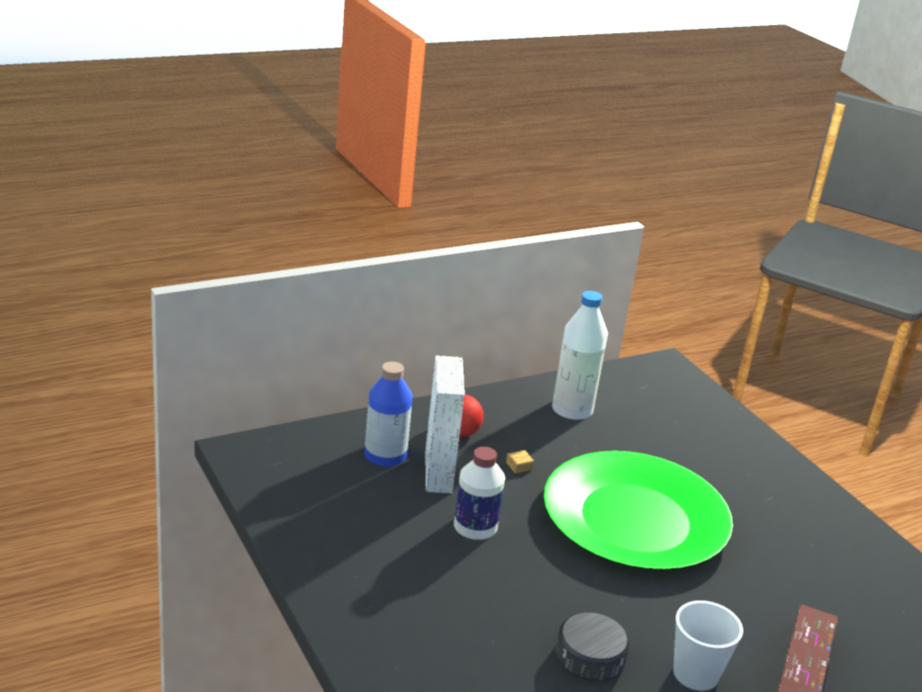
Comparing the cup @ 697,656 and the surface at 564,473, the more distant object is the surface at 564,473.
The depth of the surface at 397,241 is 4.3 meters.
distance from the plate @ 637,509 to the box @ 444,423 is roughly 0.3 meters
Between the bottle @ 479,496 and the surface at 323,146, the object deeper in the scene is the surface at 323,146.
